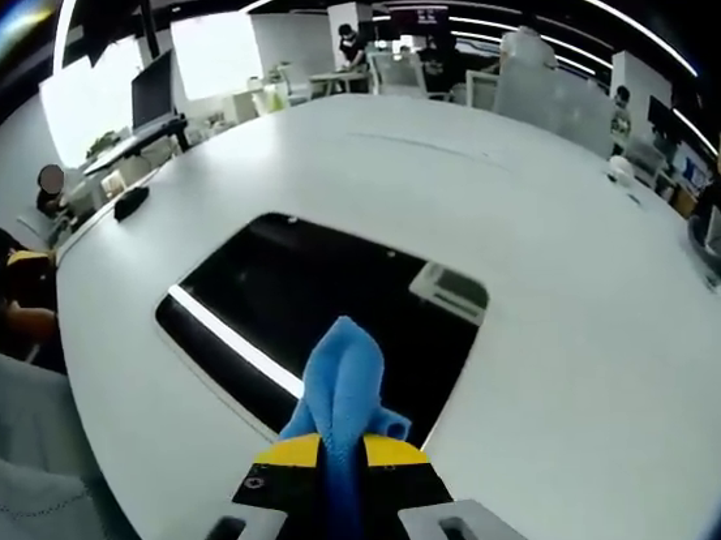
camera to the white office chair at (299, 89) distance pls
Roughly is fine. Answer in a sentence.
The scene depth at the white office chair at (299, 89) is 260 centimetres.
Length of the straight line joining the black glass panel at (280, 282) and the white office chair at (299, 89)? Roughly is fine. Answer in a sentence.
The actual distance between the black glass panel at (280, 282) and the white office chair at (299, 89) is close to 369 centimetres.
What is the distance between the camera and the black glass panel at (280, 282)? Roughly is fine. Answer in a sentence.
The black glass panel at (280, 282) is at a depth of 20 centimetres.
